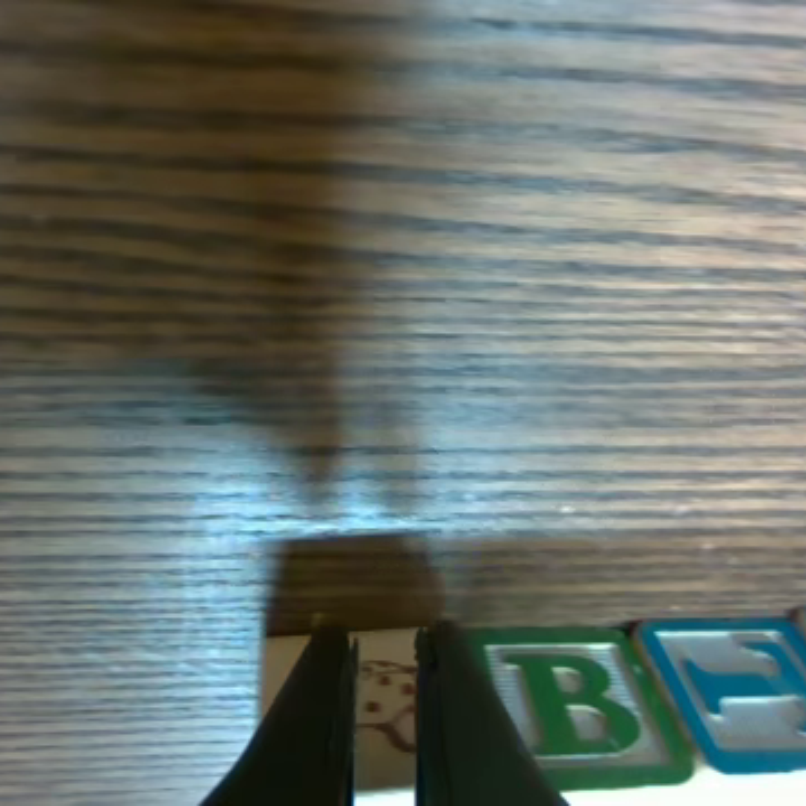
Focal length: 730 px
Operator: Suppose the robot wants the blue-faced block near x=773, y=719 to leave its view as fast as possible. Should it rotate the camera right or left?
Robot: left
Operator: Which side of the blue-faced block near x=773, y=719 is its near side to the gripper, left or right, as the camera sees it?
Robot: left
